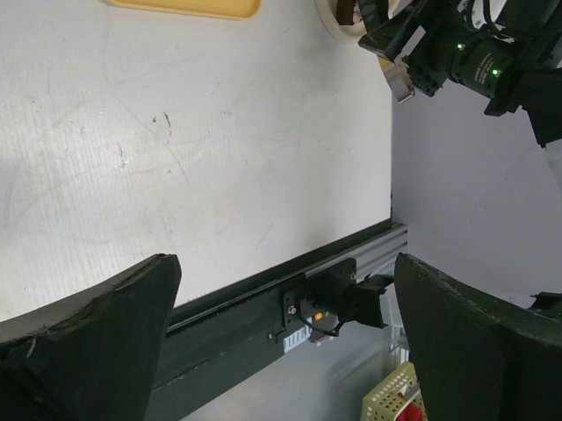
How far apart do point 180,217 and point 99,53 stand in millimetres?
199

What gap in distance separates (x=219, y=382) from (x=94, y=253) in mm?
278

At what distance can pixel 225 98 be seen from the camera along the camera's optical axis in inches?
19.47

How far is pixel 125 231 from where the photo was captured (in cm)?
43.1

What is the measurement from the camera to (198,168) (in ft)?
1.58

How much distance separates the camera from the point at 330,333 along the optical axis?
2.181 feet

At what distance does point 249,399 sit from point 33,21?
0.57 metres

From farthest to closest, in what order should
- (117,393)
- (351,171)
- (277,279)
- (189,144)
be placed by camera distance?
(351,171) > (277,279) > (189,144) > (117,393)

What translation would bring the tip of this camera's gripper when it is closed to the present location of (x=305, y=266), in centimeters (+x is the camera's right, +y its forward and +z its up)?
(4.0, 50.9, -7.6)

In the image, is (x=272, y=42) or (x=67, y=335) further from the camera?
(x=272, y=42)

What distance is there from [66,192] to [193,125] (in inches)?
6.40

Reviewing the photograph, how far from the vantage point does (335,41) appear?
0.62 meters

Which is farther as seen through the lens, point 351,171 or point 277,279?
point 351,171

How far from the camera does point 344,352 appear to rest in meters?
0.78

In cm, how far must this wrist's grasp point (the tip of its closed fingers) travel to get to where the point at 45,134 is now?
32.6

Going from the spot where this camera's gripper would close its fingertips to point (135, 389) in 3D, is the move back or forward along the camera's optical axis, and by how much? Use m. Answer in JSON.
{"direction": "back", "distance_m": 0.038}

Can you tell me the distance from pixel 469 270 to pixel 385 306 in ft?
1.21

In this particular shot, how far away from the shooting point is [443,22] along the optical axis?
43.5 centimetres

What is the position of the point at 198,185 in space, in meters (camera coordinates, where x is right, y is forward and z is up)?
(-0.104, 0.487, 0.032)

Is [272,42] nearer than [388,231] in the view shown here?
Yes

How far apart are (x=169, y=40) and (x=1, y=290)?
1.018ft

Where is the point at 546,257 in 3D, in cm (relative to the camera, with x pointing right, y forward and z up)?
(49.5, 69.3, -8.8)

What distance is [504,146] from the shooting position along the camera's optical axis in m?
0.69

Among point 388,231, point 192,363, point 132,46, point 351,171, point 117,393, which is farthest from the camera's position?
point 388,231

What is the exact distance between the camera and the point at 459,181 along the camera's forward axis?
2.517 feet

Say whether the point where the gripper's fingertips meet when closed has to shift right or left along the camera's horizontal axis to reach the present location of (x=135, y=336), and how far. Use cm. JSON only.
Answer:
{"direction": "left", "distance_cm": 4.3}

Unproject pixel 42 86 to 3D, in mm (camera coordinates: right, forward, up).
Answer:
(-222, 357, 116)
